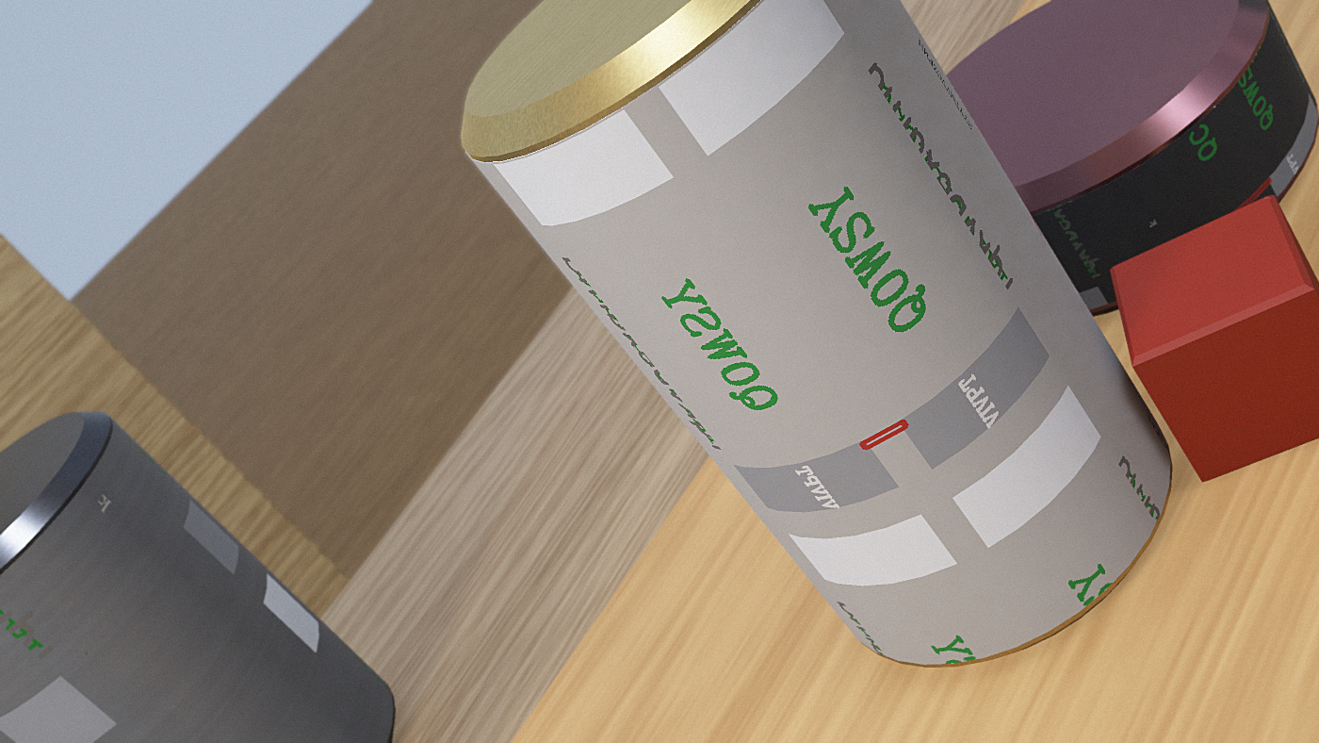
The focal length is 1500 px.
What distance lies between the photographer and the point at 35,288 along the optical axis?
1.256m

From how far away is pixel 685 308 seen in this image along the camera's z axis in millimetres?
215

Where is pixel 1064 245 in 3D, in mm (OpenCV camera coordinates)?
(79, -25, 293)

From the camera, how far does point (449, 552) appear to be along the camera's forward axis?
1.446ft

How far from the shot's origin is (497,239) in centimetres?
262.8

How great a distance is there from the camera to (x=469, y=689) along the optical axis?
1.241 ft

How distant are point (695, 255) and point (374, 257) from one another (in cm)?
285.6

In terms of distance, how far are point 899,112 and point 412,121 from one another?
11.740 ft

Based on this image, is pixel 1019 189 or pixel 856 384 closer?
pixel 856 384

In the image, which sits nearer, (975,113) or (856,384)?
(856,384)

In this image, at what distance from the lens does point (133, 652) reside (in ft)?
1.077

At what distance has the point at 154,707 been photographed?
332 mm

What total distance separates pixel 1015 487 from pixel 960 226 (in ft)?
0.138

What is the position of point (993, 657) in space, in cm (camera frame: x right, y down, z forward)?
(5.5, 4.7, 24.7)

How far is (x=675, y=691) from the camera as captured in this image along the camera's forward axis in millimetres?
298

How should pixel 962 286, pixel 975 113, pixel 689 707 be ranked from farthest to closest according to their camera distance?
pixel 975 113 > pixel 689 707 > pixel 962 286

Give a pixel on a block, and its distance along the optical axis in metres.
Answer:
[1227, 337], 0.236 metres

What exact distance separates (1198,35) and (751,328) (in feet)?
0.445
